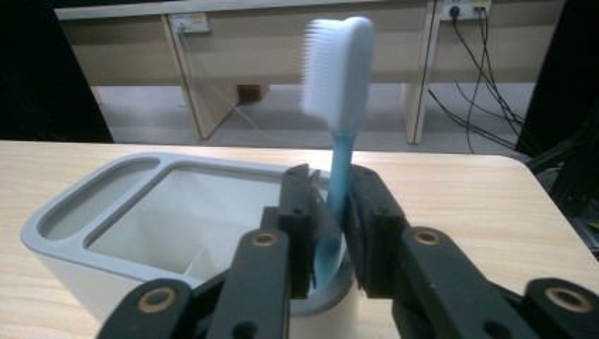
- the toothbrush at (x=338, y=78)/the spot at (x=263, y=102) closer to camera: The toothbrush at (x=338, y=78).
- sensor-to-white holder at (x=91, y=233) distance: 0.13 m.
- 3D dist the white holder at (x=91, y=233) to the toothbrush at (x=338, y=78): 0.12 m.
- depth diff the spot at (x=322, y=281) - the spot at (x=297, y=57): -1.35 m.
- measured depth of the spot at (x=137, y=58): 1.56 m.
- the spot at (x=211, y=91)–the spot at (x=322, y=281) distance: 1.81 m.
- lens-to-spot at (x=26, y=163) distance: 0.41 m.
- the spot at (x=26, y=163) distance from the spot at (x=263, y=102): 1.86 m.
